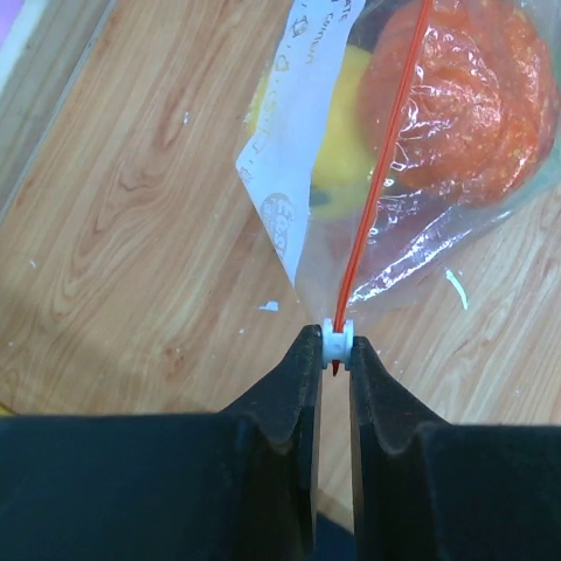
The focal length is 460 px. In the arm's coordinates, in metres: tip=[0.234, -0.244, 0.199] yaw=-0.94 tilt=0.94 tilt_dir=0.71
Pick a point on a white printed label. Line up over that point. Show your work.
White printed label: pixel (276, 163)
Where the gripper would land: (364, 326)
Offset right in the picture ≈ -0.028 m
Offset up in the picture ≈ 0.067 m
Picture right, in the arm's axes = (cos(yaw), sin(yaw)) = (cos(-0.94), sin(-0.94)) = (0.590, -0.808)
Picture up, in the arm's axes = (-sin(yaw), cos(yaw)) = (0.808, 0.590)
Move = offset right × picture right + offset up × picture up = -0.028 × (0.590, -0.808) + 0.067 × (0.808, 0.590) = (0.038, 0.062) m
New position = tip + move = (0.234, -0.244) + (0.038, 0.062) = (0.272, -0.182) m
Distance to move = √(0.038² + 0.062²) = 0.073 m
Lined up already (within 0.02 m)? 0.073 ≥ 0.02, so no
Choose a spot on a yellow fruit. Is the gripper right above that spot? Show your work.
Yellow fruit: pixel (346, 160)
Where the gripper would land: (364, 326)
Offset right in the picture ≈ 0.001 m
Offset up in the picture ≈ 0.061 m
Picture right, in the arm's axes = (cos(yaw), sin(yaw)) = (cos(-0.94), sin(-0.94)) = (0.590, -0.808)
Picture up, in the arm's axes = (-sin(yaw), cos(yaw)) = (0.808, 0.590)
Move = offset right × picture right + offset up × picture up = 0.001 × (0.590, -0.808) + 0.061 × (0.808, 0.590) = (0.050, 0.035) m
New position = tip + move = (0.234, -0.244) + (0.050, 0.035) = (0.284, -0.209) m
Distance to move = √(0.050² + 0.035²) = 0.061 m
Lined up (within 0.02 m)? 0.061 ≥ 0.02, so no
